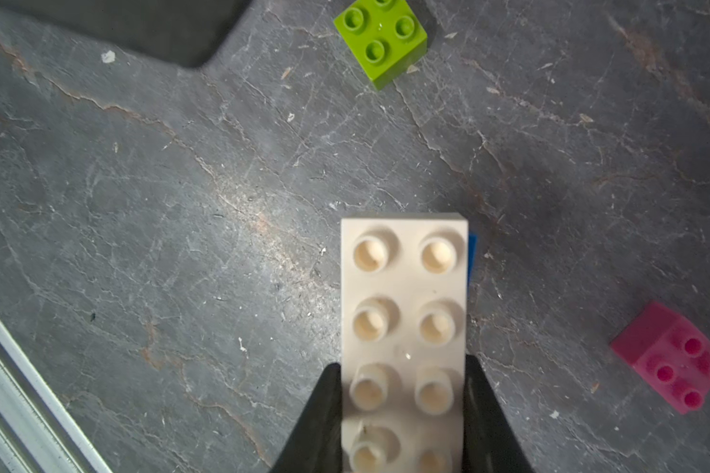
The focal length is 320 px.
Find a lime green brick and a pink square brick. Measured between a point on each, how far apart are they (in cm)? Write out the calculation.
Lime green brick: pixel (383, 33), depth ≈ 14.6 cm
Pink square brick: pixel (667, 350), depth ≈ 14.6 cm
Offset in the image plane ≈ 18.6 cm
Depth offset = 14.6 − 14.6 = 0.0 cm
Distance = √(offset in the image plane² + depth offset²) = √(18.6² + 0.0²) = 18.6 cm
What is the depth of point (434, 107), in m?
0.164
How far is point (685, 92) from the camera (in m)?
0.154
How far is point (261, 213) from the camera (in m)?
0.175
